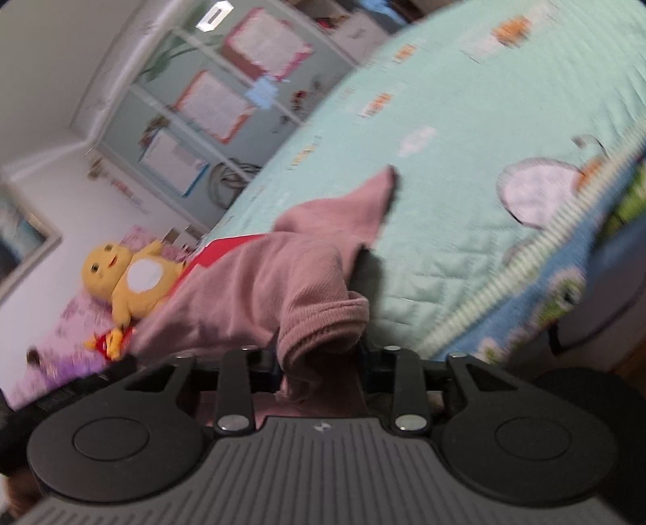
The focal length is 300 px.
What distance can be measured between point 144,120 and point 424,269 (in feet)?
9.709

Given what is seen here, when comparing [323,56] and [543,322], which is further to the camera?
[323,56]

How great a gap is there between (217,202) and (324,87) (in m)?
1.427

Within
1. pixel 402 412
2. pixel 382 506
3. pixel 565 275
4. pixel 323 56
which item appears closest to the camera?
pixel 382 506

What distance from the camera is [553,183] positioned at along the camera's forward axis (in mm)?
135

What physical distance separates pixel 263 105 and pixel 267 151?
418 millimetres

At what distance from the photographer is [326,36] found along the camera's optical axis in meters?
1.938

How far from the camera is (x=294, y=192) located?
0.638m

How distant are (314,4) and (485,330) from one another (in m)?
3.093

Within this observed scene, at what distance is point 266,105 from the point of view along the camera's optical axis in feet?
7.413

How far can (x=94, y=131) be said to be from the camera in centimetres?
212.7

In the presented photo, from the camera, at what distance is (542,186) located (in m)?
0.141

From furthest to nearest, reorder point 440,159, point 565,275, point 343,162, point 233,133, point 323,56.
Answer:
point 233,133 → point 323,56 → point 343,162 → point 440,159 → point 565,275

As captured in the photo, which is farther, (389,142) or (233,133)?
(233,133)

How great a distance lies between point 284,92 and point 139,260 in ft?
5.708

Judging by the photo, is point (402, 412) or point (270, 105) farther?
point (270, 105)

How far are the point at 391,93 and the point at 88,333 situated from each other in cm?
165.3

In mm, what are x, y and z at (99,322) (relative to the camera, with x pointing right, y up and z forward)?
(-1205, -311, 1253)

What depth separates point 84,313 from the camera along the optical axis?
3.996 feet

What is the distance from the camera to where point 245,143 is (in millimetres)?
2434

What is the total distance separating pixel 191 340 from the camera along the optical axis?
18.7 cm

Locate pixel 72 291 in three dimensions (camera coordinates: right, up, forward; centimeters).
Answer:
(-153.8, -16.4, 135.3)

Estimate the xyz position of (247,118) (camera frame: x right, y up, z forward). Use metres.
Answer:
(-0.669, 1.247, 2.310)
